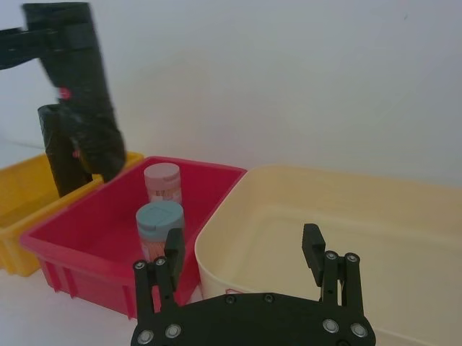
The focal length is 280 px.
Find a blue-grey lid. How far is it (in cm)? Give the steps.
Location: (159, 216)
Edge pixels: (137, 224), (183, 217)
Span in pixels = √((183 − 137)² + (224 − 217)²) = 47 px
Physical span ≈ 4.6 cm
Distance from the camera = focal length × physical span / span in pixels = 280 × 4.6 / 47 = 27.4 cm
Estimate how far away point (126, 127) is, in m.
0.597
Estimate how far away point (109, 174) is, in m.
0.297
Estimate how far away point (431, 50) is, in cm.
37.2
